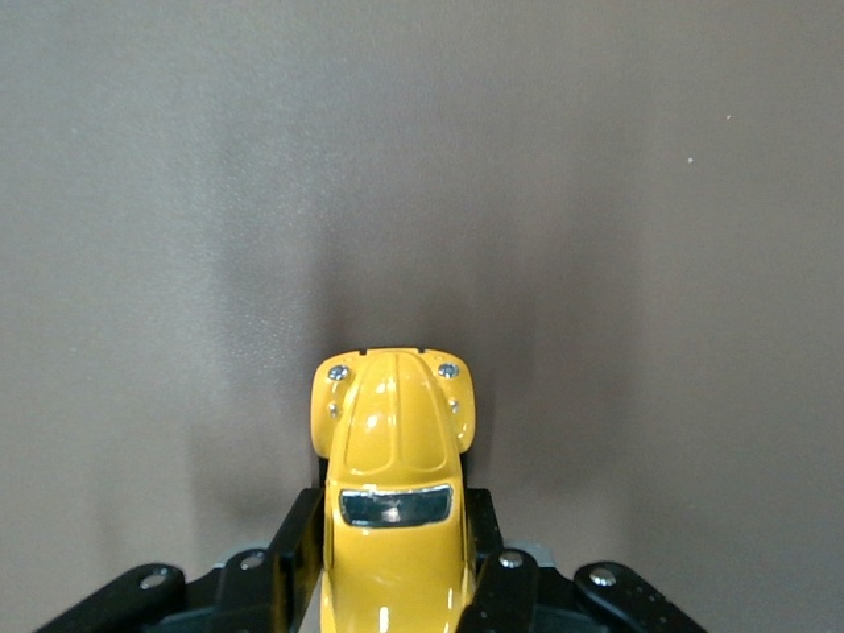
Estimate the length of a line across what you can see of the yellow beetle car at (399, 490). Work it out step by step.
True size ≈ 3.5 cm
Endpoints: (326, 490), (463, 490)
Apparent size = 463 - 326 = 137 px
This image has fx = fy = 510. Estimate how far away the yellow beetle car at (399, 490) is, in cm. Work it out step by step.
Depth = focal length · true size / apparent size = 510 · 3.5 / 137 = 13.0 cm
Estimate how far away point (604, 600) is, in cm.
9.9
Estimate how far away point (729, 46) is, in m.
0.16
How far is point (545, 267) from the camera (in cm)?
16.3
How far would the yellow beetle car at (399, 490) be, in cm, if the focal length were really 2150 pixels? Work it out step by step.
Depth = focal length · true size / apparent size = 2150 · 3.5 / 137 = 54.9 cm
